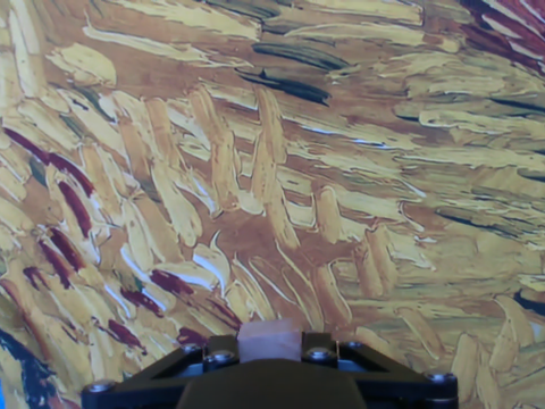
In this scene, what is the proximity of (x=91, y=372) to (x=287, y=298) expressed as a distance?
11.7cm

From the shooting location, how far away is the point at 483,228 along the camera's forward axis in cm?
28.6

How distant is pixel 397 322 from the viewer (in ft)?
0.943

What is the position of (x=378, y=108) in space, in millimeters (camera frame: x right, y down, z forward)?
(59, -54, 286)

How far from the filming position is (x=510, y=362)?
11.27 inches

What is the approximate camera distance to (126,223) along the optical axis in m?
0.289

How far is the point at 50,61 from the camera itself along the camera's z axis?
0.289 m

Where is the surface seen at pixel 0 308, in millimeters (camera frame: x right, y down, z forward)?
(-152, 58, 291)

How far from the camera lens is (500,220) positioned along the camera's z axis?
285 mm

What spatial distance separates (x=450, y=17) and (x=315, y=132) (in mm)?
98

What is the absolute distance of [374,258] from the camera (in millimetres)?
287

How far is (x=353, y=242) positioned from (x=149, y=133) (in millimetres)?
130

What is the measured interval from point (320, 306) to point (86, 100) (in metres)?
0.174

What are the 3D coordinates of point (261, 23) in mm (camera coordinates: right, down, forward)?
(-6, -101, 285)

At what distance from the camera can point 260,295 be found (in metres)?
0.289

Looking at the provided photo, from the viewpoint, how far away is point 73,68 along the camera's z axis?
28.9 centimetres

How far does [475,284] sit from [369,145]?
0.319 feet

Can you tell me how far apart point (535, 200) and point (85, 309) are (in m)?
0.258
